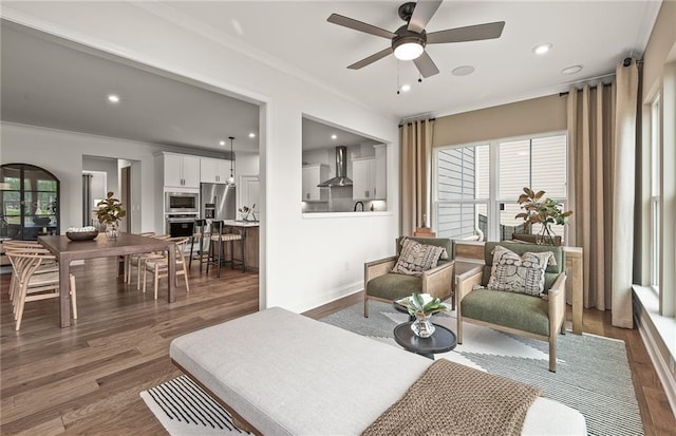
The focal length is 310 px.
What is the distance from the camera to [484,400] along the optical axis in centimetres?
120

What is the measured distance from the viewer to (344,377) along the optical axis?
1382 mm

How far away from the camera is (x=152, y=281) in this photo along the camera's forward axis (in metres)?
5.05

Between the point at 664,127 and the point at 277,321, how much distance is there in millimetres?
3367

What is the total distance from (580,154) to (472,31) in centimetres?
267

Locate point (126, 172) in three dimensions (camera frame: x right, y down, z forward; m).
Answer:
(-5.70, -1.22, 8.47)

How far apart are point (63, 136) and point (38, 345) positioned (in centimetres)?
516

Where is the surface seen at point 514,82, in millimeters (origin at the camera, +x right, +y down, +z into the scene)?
(2223, -1698, 3955)

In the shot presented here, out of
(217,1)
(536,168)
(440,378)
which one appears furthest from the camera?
(536,168)

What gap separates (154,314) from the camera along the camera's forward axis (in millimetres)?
3527

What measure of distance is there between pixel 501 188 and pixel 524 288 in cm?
225

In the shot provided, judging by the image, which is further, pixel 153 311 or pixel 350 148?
pixel 350 148

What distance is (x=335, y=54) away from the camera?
3225 millimetres

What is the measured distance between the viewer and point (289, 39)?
2.95 m

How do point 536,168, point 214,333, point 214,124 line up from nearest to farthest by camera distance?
1. point 214,333
2. point 536,168
3. point 214,124

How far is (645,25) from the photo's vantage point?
275cm

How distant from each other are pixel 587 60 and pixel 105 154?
8333mm

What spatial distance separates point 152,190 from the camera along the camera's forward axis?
296 inches

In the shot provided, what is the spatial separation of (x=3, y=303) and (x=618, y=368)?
21.1ft

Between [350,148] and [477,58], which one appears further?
[350,148]

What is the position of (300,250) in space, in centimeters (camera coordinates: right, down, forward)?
(-44, 39, 372)

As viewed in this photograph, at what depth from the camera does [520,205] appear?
4.41 meters

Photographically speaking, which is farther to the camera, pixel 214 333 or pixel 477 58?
pixel 477 58
